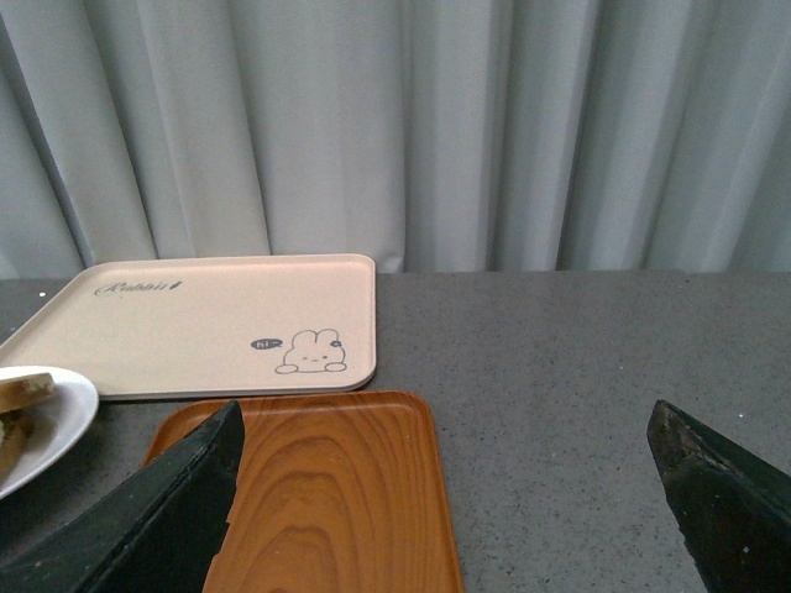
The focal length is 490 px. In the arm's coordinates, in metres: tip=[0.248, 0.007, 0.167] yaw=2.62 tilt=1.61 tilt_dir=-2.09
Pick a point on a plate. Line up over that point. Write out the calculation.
Plate: at (64, 416)
Spot straight below the gripper: below the image
Gap right in the image ~ -0.293 m
Gap up in the image ~ 0.237 m
Image right, in the arm's axes = (cos(yaw), sin(yaw)) = (cos(2.62), sin(2.62)) = (-0.867, 0.498)
Image up, in the arm's axes = (-sin(yaw), cos(yaw)) = (-0.498, -0.867)
Move = gap right * image right + gap up * image up = -0.293 * (-0.867, 0.498) + 0.237 * (-0.498, -0.867) = (0.136, -0.351) m
Target = tip + move = (0.248, 0.007) + (0.136, -0.351) = (0.384, -0.344) m
Distance to move = sqrt(0.136**2 + (-0.351)**2) = 0.376 m
Lined up before the move (within 0.02 m)? 0.376 >= 0.02, so no
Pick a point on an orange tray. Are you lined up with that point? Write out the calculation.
Orange tray: at (339, 509)
Spot straight below the gripper: below the image
Gap right in the image ~ -0.056 m
Gap up in the image ~ 0.157 m
Image right, in the arm's axes = (cos(yaw), sin(yaw)) = (cos(2.62), sin(2.62)) = (-0.867, 0.498)
Image up, in the arm's axes = (-sin(yaw), cos(yaw)) = (-0.498, -0.867)
Move = gap right * image right + gap up * image up = -0.056 * (-0.867, 0.498) + 0.157 * (-0.498, -0.867) = (-0.030, -0.164) m
Target = tip + move = (0.248, 0.007) + (-0.030, -0.164) = (0.218, -0.157) m
Distance to move = sqrt((-0.030)**2 + (-0.164)**2) = 0.167 m
Lined up (within 0.02 m)? 0.167 >= 0.02, so no
